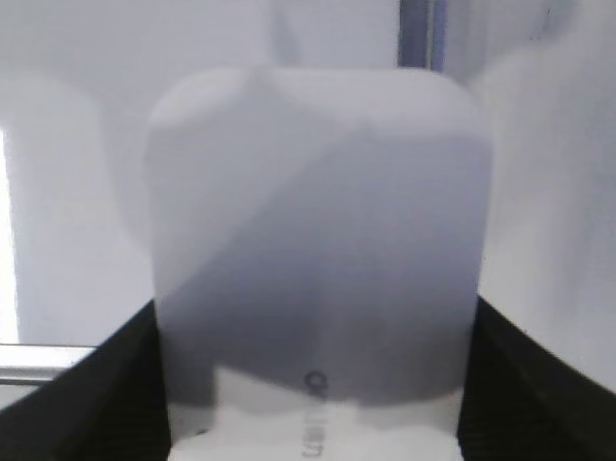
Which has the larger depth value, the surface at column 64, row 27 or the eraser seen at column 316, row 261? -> I think the surface at column 64, row 27.
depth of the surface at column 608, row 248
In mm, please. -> About 222 mm from the camera.
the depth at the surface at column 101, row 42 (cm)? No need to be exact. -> Approximately 21 cm.
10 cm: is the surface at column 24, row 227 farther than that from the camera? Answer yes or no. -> yes
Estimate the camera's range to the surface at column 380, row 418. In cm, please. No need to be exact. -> Maybe 10 cm.
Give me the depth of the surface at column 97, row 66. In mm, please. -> Close to 211 mm.
